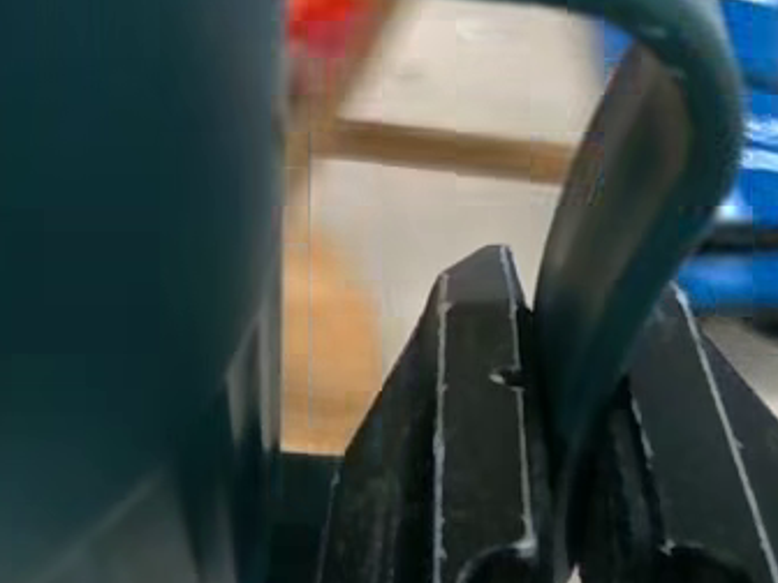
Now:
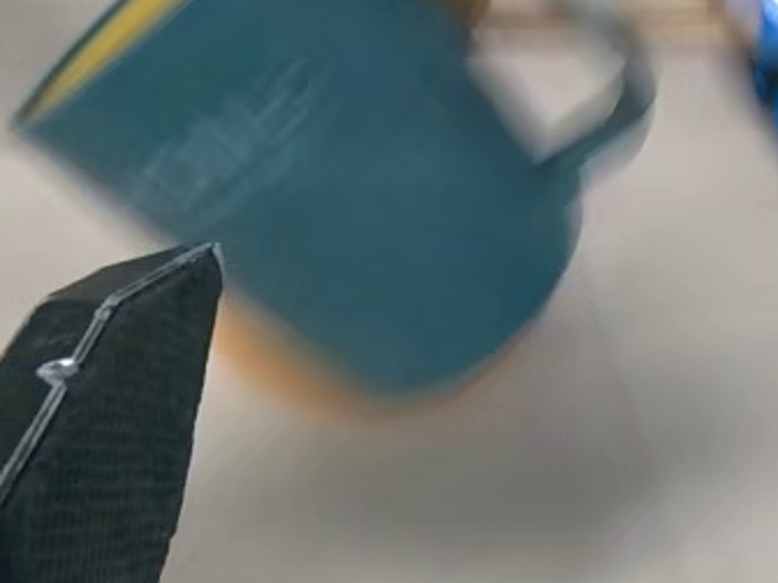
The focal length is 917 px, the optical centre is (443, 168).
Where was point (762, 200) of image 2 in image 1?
hidden
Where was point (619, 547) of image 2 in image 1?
out of view
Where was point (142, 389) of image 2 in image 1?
on the gripper
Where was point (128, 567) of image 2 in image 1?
on the gripper
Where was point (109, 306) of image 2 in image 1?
on the gripper
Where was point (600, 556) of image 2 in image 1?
out of view
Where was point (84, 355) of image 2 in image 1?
on the gripper
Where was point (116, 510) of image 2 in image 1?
on the gripper
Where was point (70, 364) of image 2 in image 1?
on the gripper
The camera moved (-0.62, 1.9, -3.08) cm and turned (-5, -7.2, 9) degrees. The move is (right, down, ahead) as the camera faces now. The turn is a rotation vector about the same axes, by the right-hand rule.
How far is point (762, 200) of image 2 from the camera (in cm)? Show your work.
Match in image 1: hidden, so can't triangulate
Depth by eye ≈ 31.6 cm
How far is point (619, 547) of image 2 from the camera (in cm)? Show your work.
Match in image 1: out of view, so can't triangulate
Depth by eye ≈ 22.9 cm
